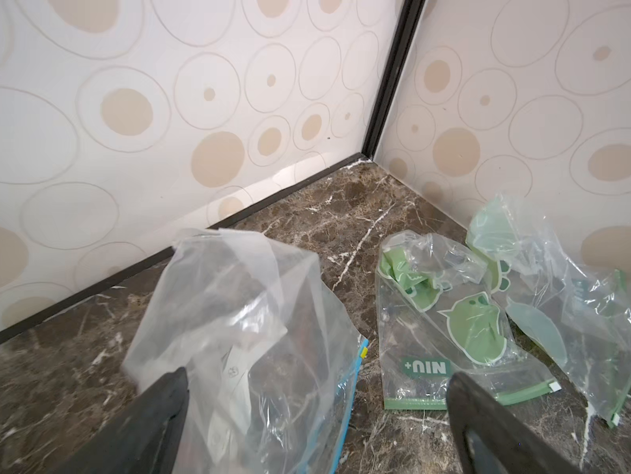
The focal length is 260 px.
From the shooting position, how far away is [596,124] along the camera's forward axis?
430mm

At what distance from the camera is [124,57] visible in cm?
30.4

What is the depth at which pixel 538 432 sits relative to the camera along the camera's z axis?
368 millimetres

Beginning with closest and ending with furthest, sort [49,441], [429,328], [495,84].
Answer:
[49,441], [429,328], [495,84]

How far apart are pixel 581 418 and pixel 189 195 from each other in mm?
699

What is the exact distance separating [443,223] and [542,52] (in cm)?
31.7

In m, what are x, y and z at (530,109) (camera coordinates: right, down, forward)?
(0.392, -0.217, 0.483)

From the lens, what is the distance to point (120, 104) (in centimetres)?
32.9

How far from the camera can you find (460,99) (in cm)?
55.8

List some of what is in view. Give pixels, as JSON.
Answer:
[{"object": "clear zip-top bag", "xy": [233, 312]}]

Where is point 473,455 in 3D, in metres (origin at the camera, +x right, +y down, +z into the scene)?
(0.048, 0.062, 0.081)

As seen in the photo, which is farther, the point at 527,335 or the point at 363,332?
the point at 527,335

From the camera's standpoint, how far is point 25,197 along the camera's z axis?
0.32 meters

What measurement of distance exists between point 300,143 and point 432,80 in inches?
12.53

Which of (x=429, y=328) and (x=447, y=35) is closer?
(x=429, y=328)

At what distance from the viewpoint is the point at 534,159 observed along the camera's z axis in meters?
0.51

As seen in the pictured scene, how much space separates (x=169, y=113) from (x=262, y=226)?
0.767 feet

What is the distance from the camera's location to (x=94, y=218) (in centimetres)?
38.9
